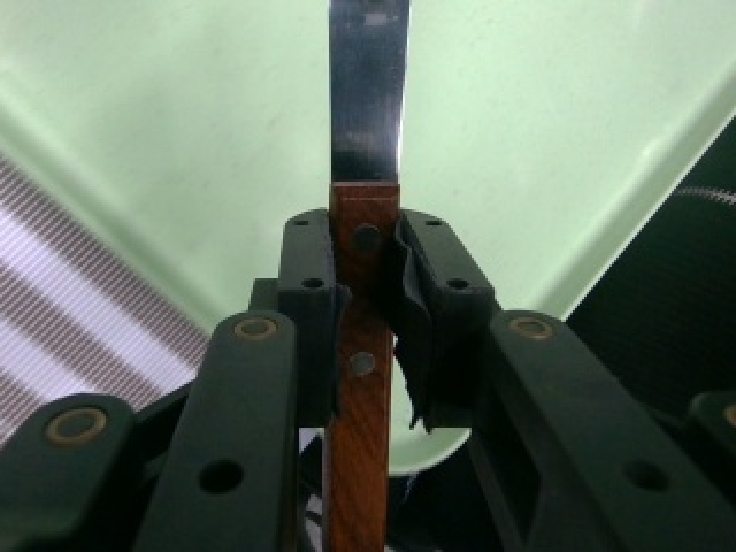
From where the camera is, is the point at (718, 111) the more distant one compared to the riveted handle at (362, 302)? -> yes
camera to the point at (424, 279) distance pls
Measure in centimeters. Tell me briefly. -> The estimated depth of the point at (424, 279) from the camera is 9.1 cm.
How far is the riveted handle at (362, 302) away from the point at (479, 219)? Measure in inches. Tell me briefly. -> distance from the riveted handle at (362, 302) to the point at (479, 219) is roughly 4.0 in
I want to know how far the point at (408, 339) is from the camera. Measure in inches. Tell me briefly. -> From the viewpoint of this photo, the point at (408, 339) is 3.6 in away.
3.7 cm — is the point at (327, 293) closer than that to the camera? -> no
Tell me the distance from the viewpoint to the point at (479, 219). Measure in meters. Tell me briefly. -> The z-distance from the camera to the point at (479, 219) is 0.194 m.
